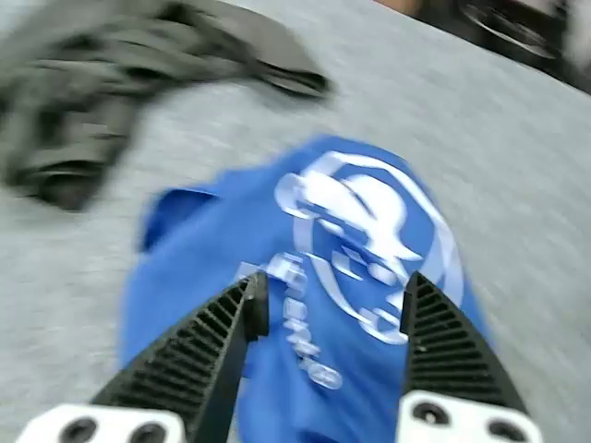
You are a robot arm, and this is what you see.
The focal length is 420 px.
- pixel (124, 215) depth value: 31cm
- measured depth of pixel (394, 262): 25cm
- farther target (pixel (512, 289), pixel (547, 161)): pixel (547, 161)
